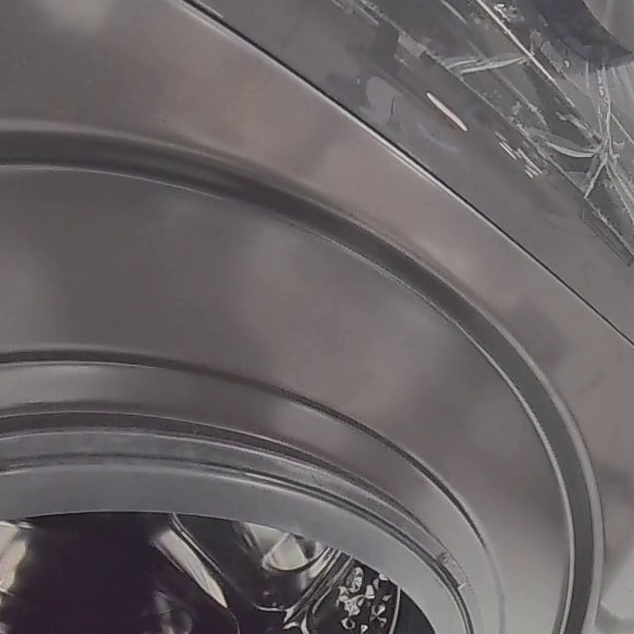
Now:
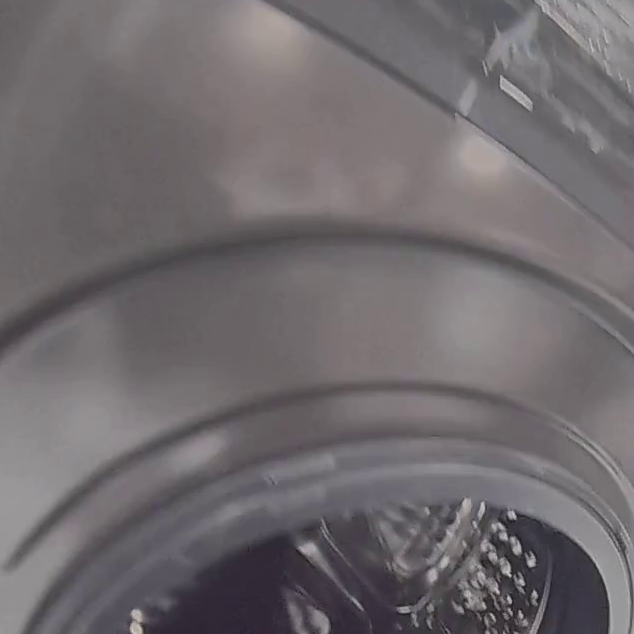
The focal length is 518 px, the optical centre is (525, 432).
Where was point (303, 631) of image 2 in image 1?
[169, 626]
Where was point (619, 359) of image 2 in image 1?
[432, 338]
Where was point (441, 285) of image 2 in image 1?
[140, 217]
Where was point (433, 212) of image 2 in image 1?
[119, 113]
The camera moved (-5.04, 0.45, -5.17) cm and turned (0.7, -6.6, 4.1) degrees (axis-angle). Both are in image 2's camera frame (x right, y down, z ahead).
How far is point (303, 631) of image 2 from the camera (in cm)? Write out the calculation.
Same point in image 1: (169, 626)
Lens distortion: too large to triangulate
Estimated depth: about 52.5 cm
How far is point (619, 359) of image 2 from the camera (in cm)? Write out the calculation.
Same point in image 1: (432, 338)
Lens distortion: small
With the camera's turn undone = (432, 338) rotated by (-0.7, 6.6, -4.1) degrees = (487, 350)
Shift in x = 487 - 619 = -132 px
Pixels from centre = 487 - 525 = -38 px
Depth = (focal length * move right - pixels from centre * move ahead) / shift = (518 * (-5.04) - (-38) * (-5.17)) / (-132) = (-2610.72 - 196.46) / (-132) = -2807.18 / (-132) = 21.3 cm
